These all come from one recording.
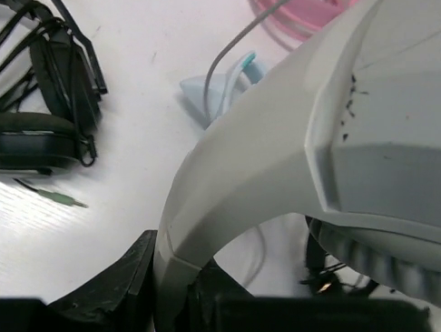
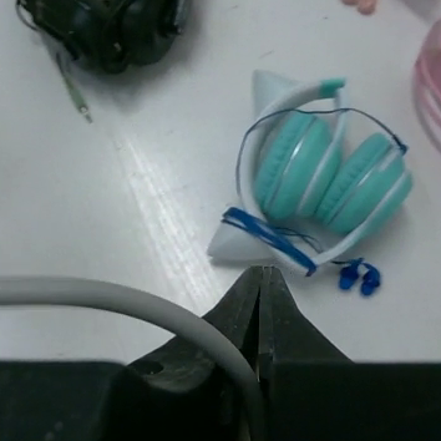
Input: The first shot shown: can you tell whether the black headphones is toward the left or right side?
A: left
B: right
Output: A
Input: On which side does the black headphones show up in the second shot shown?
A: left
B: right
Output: A
